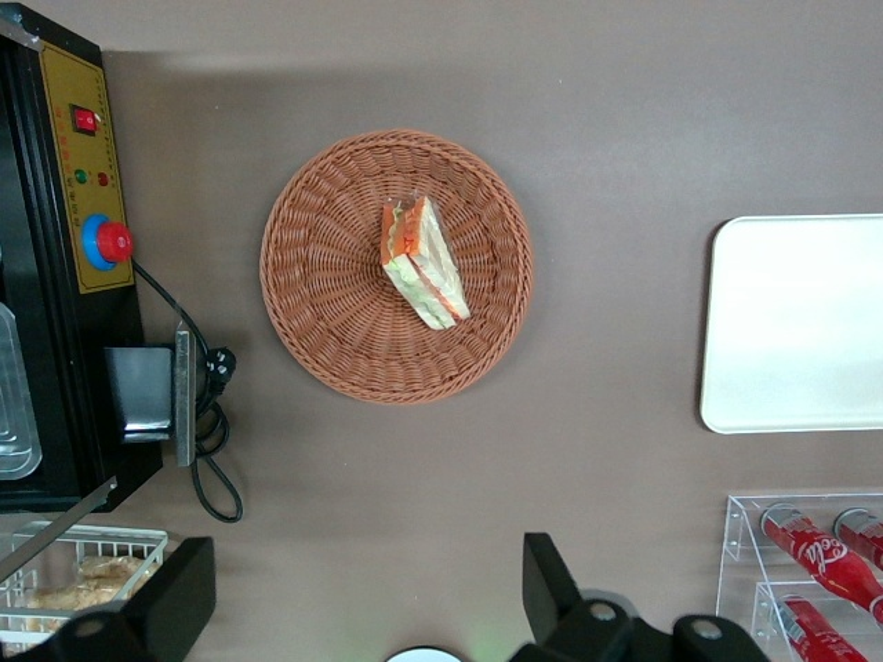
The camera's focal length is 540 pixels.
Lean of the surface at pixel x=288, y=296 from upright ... 33°
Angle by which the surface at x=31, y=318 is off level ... 3°
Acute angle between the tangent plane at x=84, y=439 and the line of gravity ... 41°
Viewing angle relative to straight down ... 11°
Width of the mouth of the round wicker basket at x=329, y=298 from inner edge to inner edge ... 272 mm
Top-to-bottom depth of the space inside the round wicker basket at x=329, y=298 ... 43 mm
